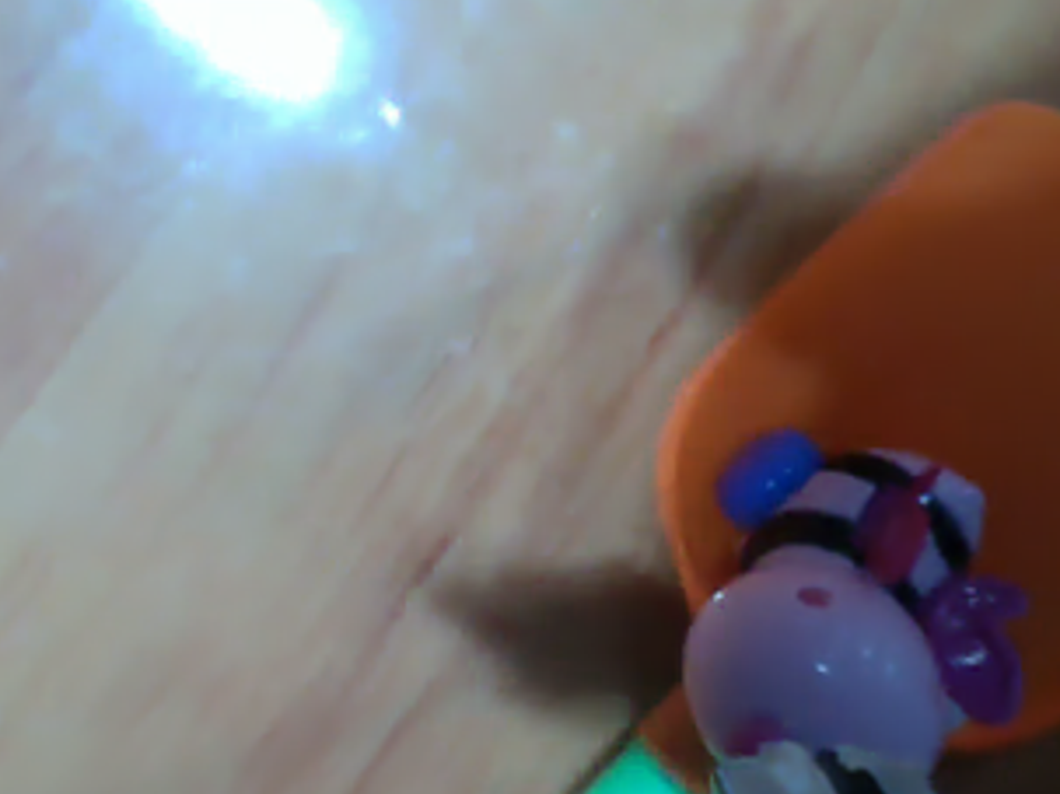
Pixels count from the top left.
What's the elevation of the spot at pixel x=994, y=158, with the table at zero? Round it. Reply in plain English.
It's 4cm up.
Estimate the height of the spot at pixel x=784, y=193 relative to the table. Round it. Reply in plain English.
It's 0cm up.
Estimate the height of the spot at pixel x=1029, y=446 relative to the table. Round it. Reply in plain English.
Its height is 3cm.
